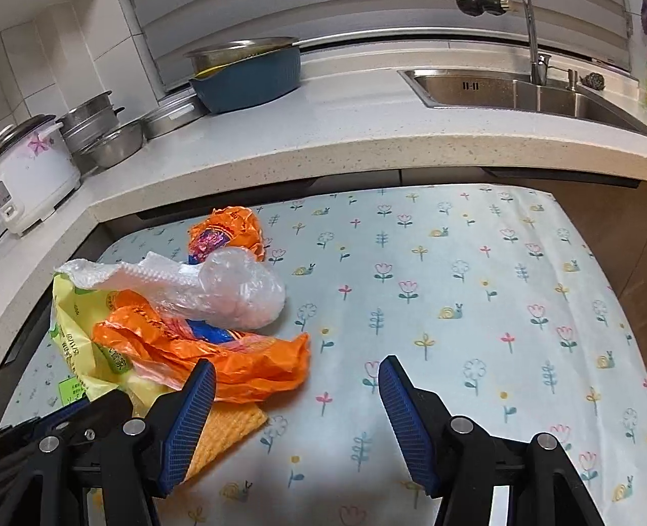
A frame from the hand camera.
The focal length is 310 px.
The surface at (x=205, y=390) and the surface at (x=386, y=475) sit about 5 inches from each other.
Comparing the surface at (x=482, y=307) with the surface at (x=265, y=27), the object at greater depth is the surface at (x=265, y=27).
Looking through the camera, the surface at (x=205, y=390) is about 4 inches away.
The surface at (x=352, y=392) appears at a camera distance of 7 inches.
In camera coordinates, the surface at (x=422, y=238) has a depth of 11 inches.
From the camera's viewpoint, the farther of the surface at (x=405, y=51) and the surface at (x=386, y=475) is the surface at (x=405, y=51).
